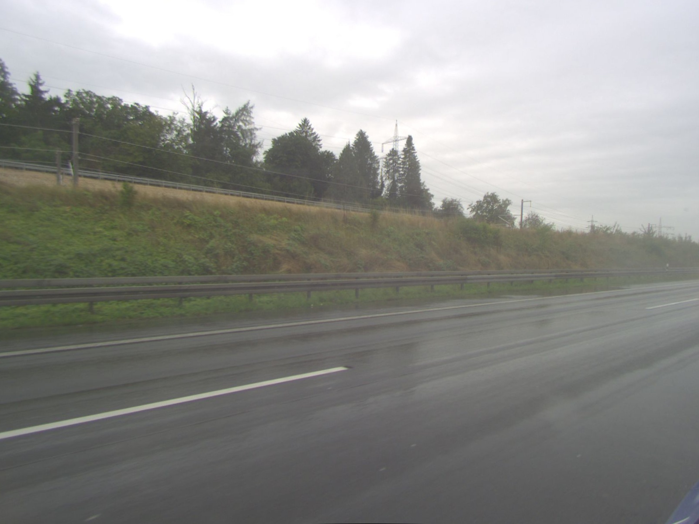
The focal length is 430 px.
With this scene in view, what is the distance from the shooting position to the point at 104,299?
410 inches

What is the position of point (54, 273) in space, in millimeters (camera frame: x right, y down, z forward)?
(-8015, 287, 12271)

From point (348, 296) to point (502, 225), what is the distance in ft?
79.7

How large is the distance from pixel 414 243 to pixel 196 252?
11.6m

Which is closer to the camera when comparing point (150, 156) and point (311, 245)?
point (311, 245)

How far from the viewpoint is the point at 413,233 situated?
24963 millimetres

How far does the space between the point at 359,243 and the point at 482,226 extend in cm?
1069

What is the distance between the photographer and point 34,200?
15806 millimetres

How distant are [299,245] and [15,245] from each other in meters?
9.47

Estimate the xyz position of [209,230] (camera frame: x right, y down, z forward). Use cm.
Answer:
(-559, -123, 1769)

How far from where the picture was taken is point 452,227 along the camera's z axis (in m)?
29.3

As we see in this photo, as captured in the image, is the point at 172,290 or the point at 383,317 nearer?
the point at 383,317

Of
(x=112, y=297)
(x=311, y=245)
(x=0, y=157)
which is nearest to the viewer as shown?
(x=112, y=297)

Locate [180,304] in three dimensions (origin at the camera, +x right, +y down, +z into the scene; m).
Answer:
(-4.44, 1.07, 11.67)

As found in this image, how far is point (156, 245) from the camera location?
15.0m

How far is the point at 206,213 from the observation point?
62.2ft

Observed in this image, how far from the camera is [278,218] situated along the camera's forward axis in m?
20.9

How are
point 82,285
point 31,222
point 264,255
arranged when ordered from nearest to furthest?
point 82,285 < point 31,222 < point 264,255

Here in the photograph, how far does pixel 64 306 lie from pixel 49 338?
3.18 ft

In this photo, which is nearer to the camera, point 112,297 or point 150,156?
point 112,297

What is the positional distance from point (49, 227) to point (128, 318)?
251 inches

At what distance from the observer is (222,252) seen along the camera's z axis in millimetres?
15961

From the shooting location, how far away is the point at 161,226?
54.4 feet
